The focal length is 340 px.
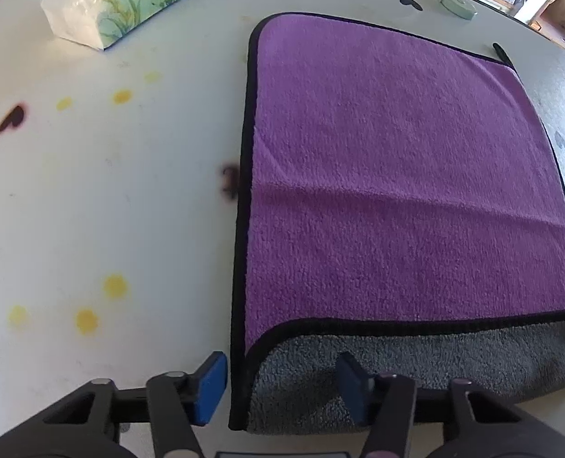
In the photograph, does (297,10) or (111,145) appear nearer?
(111,145)

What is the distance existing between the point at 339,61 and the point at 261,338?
0.21 metres

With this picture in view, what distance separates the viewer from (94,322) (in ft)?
0.52

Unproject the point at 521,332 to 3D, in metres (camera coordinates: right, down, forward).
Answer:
(0.161, 0.063, 0.179)

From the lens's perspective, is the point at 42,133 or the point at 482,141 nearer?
the point at 42,133

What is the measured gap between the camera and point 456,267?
0.19 meters

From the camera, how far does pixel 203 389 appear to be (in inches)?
3.81

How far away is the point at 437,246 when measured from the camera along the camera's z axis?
0.20 m

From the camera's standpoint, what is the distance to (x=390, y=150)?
8.44 inches

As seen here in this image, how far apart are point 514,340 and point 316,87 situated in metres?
0.22

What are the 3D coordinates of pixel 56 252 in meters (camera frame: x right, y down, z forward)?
(-0.133, 0.009, 0.169)

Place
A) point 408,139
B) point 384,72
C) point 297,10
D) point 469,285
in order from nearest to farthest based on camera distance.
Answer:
point 469,285, point 408,139, point 384,72, point 297,10

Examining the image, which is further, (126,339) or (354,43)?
(354,43)

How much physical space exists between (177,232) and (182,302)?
0.127 feet

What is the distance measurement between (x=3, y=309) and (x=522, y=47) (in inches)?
23.74

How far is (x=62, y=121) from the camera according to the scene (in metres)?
0.20

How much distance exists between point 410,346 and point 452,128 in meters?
0.17

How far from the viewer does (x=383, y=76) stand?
0.24 m

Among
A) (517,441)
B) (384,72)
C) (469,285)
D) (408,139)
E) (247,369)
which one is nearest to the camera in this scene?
(517,441)

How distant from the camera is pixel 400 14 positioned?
0.29 m

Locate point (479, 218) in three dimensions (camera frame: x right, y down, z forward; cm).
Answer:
(13.5, -1.1, 20.8)

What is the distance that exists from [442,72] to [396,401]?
28.0 cm

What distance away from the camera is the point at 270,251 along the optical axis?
0.592 feet
